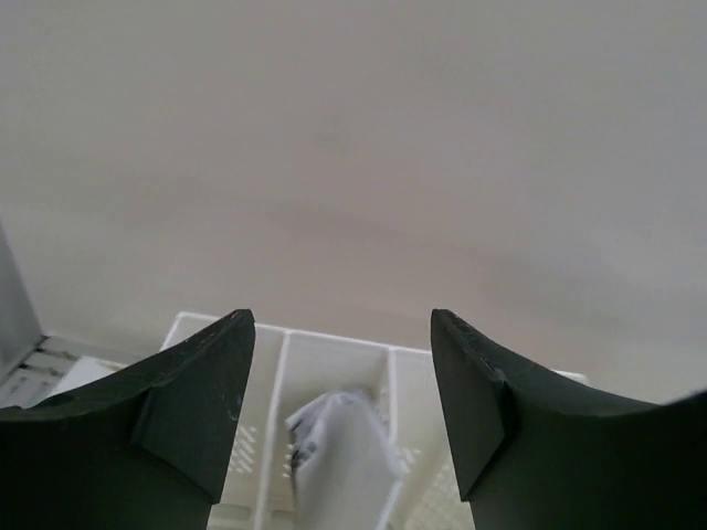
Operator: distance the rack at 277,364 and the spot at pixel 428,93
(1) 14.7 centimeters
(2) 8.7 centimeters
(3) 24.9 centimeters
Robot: 3
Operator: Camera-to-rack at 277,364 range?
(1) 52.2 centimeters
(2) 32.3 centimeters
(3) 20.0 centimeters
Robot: 2
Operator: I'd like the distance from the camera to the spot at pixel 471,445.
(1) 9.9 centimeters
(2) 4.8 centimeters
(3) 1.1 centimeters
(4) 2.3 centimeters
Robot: 1
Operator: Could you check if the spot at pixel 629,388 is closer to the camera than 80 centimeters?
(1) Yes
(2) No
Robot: 1
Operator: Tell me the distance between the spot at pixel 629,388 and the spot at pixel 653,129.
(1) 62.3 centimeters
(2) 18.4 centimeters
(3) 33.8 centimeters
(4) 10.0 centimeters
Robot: 3
